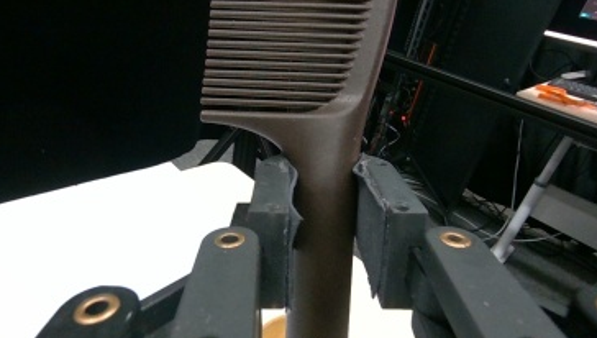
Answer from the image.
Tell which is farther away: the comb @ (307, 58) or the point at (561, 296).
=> the point at (561, 296)
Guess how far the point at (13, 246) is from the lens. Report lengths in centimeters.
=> approx. 32.0 cm
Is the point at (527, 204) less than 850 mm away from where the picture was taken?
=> no
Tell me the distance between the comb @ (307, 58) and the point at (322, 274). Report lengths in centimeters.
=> approx. 5.7 cm
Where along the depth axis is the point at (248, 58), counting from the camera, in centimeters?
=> approx. 9.2 cm
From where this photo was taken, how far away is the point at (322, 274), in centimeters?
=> approx. 9.5 cm
